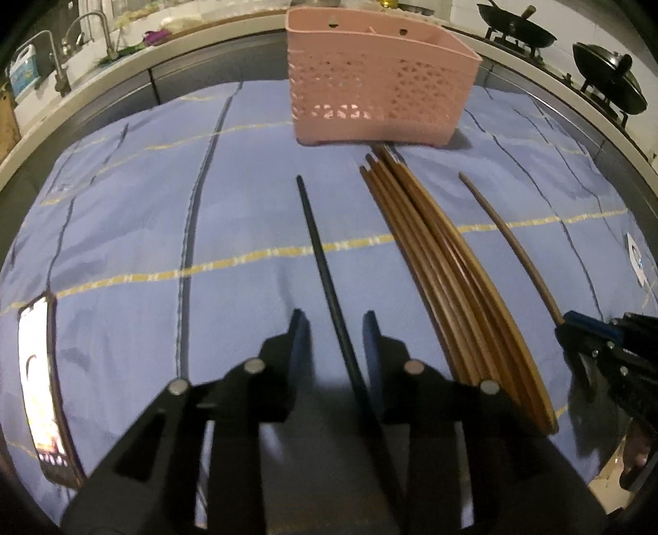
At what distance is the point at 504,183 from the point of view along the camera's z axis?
0.20 meters

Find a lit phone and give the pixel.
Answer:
(41,382)

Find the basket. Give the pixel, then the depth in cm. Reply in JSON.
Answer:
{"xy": [382, 78], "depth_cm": 15.6}

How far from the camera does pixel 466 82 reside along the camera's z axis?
0.513ft

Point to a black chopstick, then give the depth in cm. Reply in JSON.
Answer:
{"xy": [318, 246], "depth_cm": 14.9}

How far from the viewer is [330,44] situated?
0.420ft

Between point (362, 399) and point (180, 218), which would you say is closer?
point (362, 399)

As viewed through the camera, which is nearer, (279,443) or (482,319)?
(279,443)

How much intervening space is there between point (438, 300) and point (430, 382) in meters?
0.07

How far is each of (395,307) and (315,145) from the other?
152mm

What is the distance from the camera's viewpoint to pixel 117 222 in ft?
0.48

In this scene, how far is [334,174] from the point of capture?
0.607ft

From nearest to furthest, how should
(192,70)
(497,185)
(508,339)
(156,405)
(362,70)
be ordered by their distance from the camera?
(156,405) < (508,339) < (362,70) < (497,185) < (192,70)

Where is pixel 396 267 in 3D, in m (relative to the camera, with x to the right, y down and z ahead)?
(0.038, 0.004, 0.147)

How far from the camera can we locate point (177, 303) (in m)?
0.12

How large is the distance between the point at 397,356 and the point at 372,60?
18.9cm

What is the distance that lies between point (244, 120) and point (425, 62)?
0.18 metres

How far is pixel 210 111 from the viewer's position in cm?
24.2

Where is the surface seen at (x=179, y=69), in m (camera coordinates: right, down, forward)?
(-0.334, -0.416, 0.357)

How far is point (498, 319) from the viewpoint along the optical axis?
0.420ft

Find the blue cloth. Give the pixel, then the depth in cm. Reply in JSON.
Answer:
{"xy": [144, 205], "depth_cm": 15.8}
